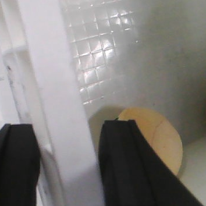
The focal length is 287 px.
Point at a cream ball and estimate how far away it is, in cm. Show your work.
Pixel: (161, 137)
Edges: (130, 107), (182, 158)
Apparent size = sqrt((182 - 130)^2 + (158 - 107)^2) = 73 px
Physical size: about 8.1 cm
Depth = focal length * physical size / apparent size = 287 * 8.1 / 73 = 31.8 cm
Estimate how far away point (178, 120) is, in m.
0.402
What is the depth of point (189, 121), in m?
0.408
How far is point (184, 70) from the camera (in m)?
0.419
